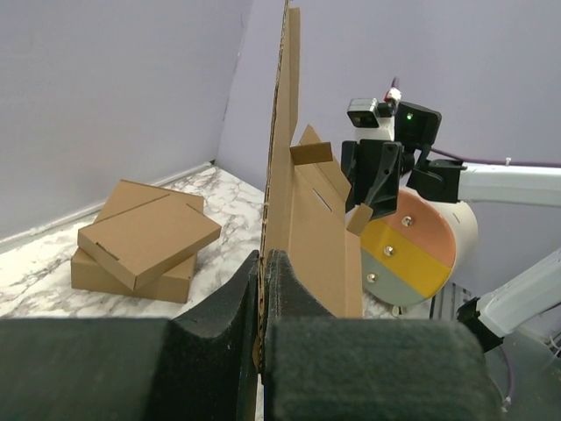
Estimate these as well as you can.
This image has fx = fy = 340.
(1) Hey, which is nearer the camera, the stacked boxes located at column 145, row 238 or the point at column 547, row 374?
Solution: The stacked boxes located at column 145, row 238.
(2) Of the point at column 177, row 315 and the point at column 308, row 243, which sits deeper in the scene?
Solution: The point at column 177, row 315.
(3) Please verify whether the lens is less than 200 centimetres from the point at column 116, row 149. True or false?
Solution: True.
